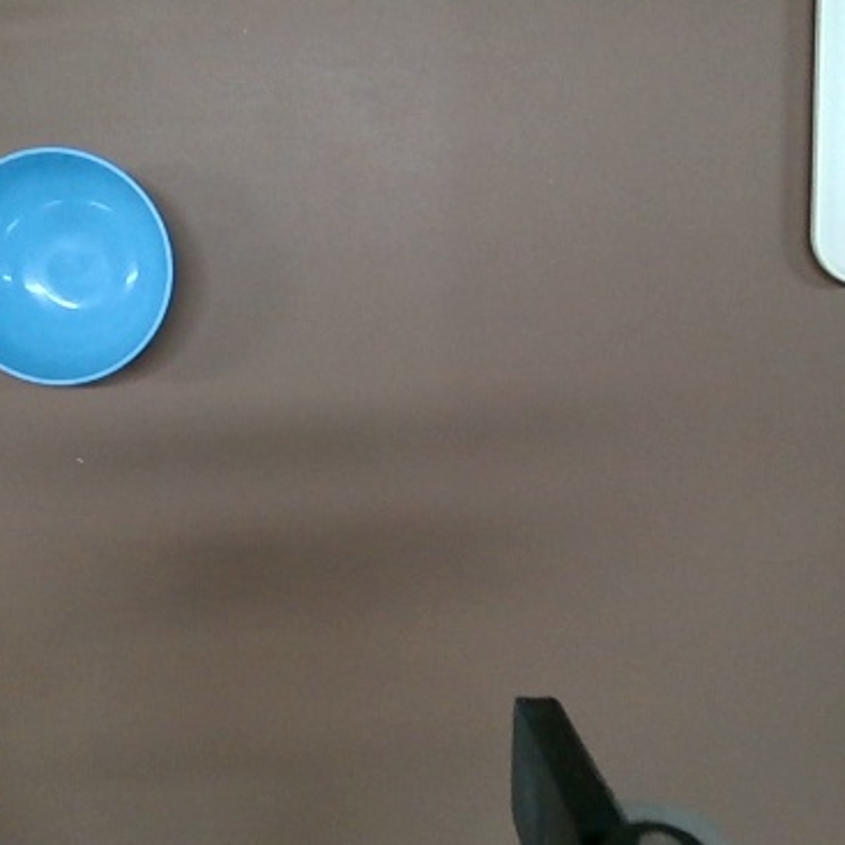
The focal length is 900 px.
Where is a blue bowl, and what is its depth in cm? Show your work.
Position in the image: (54, 245)
Endpoints: (55, 148), (55, 383)
Span in the image = 383 - 148 = 235 px
Physical span: about 13.4 cm
Depth = focal length * physical span / span in the image = 900 * 13.4 / 235 = 51.3 cm
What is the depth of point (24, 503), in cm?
57.6
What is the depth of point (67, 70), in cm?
53.7
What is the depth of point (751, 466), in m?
0.572
